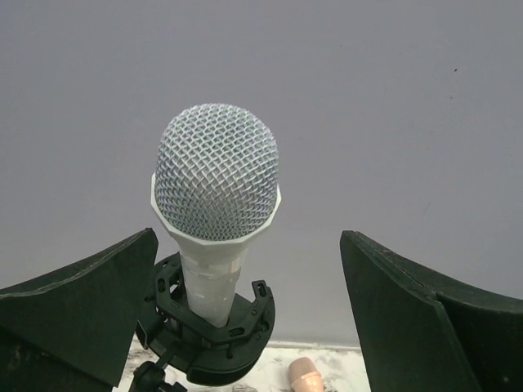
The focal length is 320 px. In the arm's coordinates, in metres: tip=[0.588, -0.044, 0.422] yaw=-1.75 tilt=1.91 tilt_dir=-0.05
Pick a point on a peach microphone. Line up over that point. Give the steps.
Peach microphone: pixel (304, 375)
Going straight down, the gripper lands at: (236, 272)
Offset right in the image ≈ 0.195 m
Offset up in the image ≈ 0.174 m (measured in the arm's xy plane; from this camera angle, the point appears below the landing spot)
Image right, in the arm's axes = (cos(yaw), sin(yaw)) = (cos(-1.75), sin(-1.75)) = (-0.178, -0.984)
Image up, in the arm's axes = (-sin(yaw), cos(yaw)) = (0.984, -0.178)
Move = offset right · image right + offset up · image up = 0.195 · (-0.178, -0.984) + 0.174 · (0.984, -0.178) = (0.137, -0.223) m
Target = tip + move = (0.588, -0.044) + (0.137, -0.223) = (0.725, -0.267) m
Distance to move = √(0.137² + (-0.223)²) = 0.262 m
Already lined up (within 0.02 m)? 0.262 ≥ 0.02, so no
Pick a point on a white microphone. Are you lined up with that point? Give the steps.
White microphone: pixel (215, 189)
Going straight down, the gripper lands at: (236, 272)
Offset right in the image ≈ -0.023 m
Offset up in the image ≈ -0.036 m (measured in the arm's xy plane; from this camera angle, the point appears above the landing spot)
Image right, in the arm's axes = (cos(yaw), sin(yaw)) = (cos(-1.75), sin(-1.75)) = (-0.178, -0.984)
Image up, in the arm's axes = (-sin(yaw), cos(yaw)) = (0.984, -0.178)
Move = offset right · image right + offset up · image up = -0.023 · (-0.178, -0.984) + (-0.036) · (0.984, -0.178) = (-0.031, 0.029) m
Target = tip + move = (0.588, -0.044) + (-0.031, 0.029) = (0.557, -0.015) m
Distance to move = √((-0.031)² + 0.029²) = 0.042 m
Lined up (within 0.02 m)? 0.042 ≥ 0.02, so no
